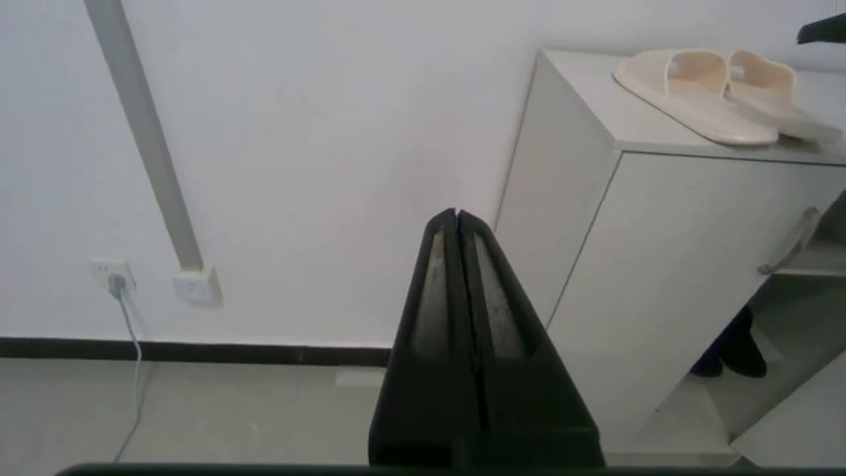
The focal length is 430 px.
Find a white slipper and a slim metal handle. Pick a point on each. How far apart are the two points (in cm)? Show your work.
White slipper: at (677, 78), depth ≈ 48.8 cm
Slim metal handle: at (812, 213), depth ≈ 46.0 cm
Difference across the image ≈ 20.4 cm
Depth difference = 48.8 - 46.0 = 2.8 cm
Total distance = √(difference across the image² + depth difference²) = √(20.4² + 2.8²) = 20.6 cm
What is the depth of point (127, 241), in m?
0.788
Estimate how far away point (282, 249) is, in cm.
81.7
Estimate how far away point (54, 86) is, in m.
0.620
